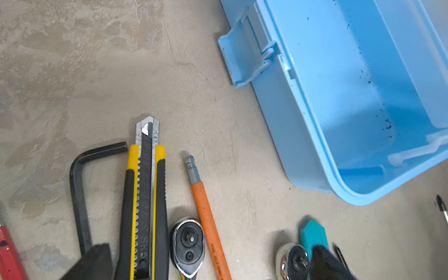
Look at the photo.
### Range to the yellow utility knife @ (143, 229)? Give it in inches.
7.7 inches

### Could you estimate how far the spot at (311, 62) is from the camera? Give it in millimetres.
274 millimetres

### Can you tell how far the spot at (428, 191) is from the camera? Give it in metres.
0.293 metres

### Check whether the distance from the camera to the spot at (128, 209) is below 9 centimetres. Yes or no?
no

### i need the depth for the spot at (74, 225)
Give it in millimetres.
193 millimetres

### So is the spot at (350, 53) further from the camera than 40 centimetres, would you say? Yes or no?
no

